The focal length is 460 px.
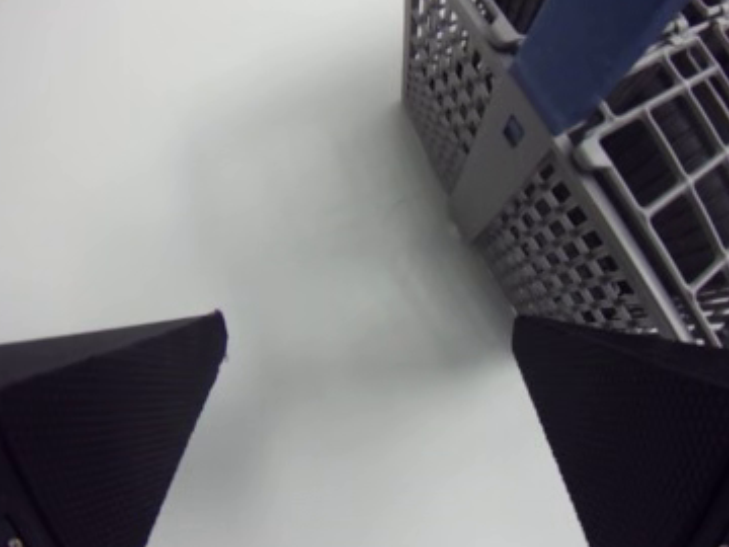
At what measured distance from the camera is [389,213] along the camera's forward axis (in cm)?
20.6

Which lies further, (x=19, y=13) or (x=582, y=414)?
(x=19, y=13)

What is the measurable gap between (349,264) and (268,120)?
0.273ft

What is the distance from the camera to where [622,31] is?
0.056 meters

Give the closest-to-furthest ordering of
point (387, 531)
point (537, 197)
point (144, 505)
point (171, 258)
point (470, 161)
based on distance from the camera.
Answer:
point (144, 505) → point (537, 197) → point (470, 161) → point (387, 531) → point (171, 258)

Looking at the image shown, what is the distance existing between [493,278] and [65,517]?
0.598 ft

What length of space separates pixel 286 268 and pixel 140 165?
98mm

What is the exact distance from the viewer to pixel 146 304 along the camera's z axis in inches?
8.06

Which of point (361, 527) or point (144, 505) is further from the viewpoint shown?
point (361, 527)

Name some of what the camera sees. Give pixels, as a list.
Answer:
- basket (693,144)

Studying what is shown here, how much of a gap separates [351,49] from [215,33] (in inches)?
3.19

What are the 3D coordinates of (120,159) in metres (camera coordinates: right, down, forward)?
(-0.132, -0.058, 0.216)

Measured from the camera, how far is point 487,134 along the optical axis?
0.122m

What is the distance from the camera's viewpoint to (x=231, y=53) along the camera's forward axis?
22.2 cm

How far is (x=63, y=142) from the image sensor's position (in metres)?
0.220

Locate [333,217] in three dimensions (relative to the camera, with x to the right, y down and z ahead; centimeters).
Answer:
(-1.4, -2.5, 20.7)

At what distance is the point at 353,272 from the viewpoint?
0.667ft

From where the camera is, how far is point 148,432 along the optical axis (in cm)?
7.4
